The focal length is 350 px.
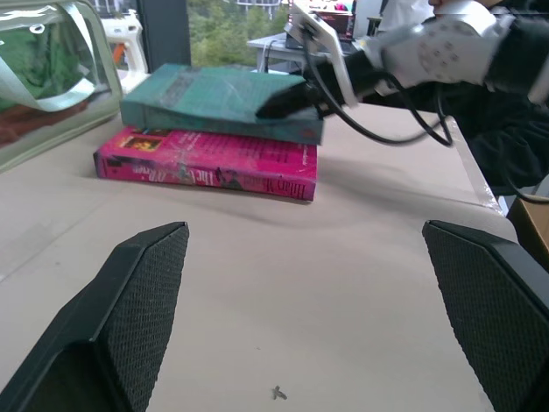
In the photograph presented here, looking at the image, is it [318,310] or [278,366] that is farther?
[318,310]

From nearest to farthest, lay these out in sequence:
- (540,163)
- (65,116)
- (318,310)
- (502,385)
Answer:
(502,385)
(318,310)
(65,116)
(540,163)

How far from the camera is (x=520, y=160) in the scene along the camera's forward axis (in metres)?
0.74

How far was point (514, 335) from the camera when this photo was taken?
0.212 ft

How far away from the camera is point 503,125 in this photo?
0.79 m

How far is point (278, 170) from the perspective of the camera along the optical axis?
0.35 m

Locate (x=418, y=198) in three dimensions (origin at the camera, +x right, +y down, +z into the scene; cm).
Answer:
(15.7, -0.8, 37.4)

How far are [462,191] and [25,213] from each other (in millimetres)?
448

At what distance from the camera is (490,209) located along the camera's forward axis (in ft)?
1.20

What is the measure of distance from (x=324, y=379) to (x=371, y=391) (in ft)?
0.09

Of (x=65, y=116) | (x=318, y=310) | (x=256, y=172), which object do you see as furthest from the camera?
(x=65, y=116)

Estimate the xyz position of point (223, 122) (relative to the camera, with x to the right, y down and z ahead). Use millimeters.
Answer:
(-58, -96, 394)

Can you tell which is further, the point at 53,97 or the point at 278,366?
the point at 53,97

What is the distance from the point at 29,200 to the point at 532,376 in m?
0.38

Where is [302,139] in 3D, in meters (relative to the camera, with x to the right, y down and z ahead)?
(0.032, -0.076, 0.396)

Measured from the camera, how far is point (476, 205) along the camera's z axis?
0.37 metres

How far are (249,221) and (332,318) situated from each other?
4.78 inches

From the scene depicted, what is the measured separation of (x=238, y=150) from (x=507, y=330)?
0.33 m

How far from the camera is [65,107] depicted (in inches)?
14.98

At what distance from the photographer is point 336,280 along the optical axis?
26.0cm

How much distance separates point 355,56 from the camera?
1.138 feet

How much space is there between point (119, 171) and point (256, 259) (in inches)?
7.41

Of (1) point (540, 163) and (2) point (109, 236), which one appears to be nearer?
(2) point (109, 236)
